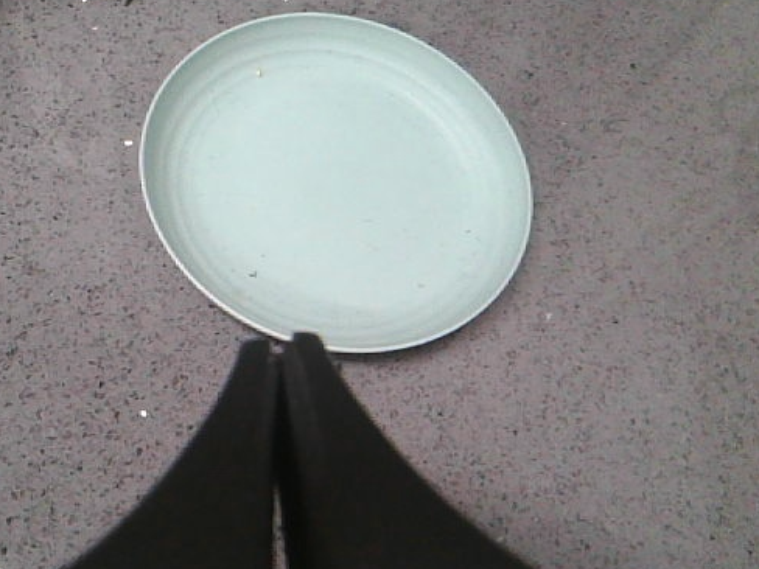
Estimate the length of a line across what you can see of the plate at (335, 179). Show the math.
Real size ~ 19.8 cm
Edge pixels: (143, 135), (529, 228)
Size in the image = sqrt((529 - 143)**2 + (228 - 135)**2) = 397 px
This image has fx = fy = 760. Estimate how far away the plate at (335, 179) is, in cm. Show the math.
Distance from the camera = focal length * real size / size in the image = 760 * 19.8 / 397 = 37.9 cm
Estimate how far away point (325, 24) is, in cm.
43.8
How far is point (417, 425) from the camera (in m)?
0.349
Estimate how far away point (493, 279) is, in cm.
37.1
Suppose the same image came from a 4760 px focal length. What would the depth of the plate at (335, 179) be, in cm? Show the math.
Distance from the camera = focal length * real size / size in the image = 4760 * 19.8 / 397 = 237.4 cm
